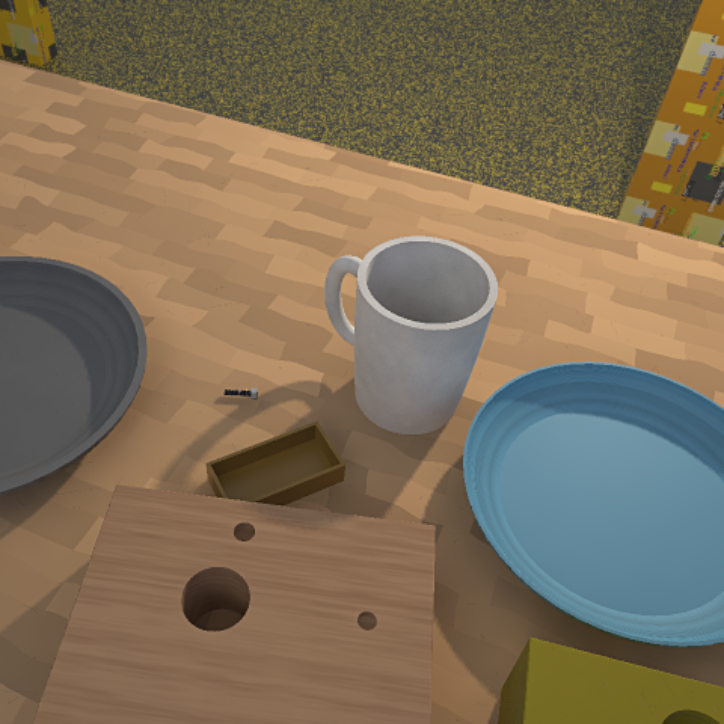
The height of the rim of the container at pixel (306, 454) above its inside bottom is 0.5in.
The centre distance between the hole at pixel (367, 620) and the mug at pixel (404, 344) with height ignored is 6.7in.
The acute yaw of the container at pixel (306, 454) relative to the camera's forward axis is 56 deg.
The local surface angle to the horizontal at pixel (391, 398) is 85 deg.
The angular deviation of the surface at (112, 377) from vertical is 65 deg.
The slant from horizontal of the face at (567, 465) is 0 deg.
